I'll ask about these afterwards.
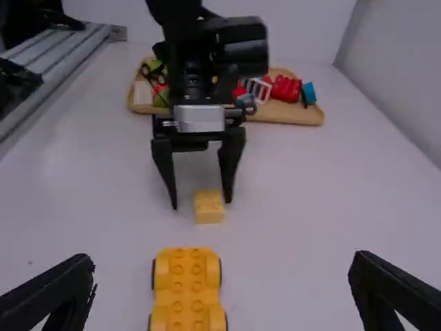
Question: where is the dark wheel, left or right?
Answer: left

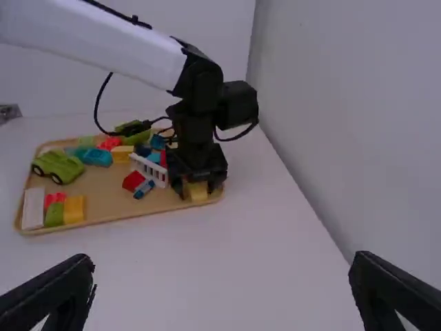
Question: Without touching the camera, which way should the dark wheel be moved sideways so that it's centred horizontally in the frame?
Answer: right

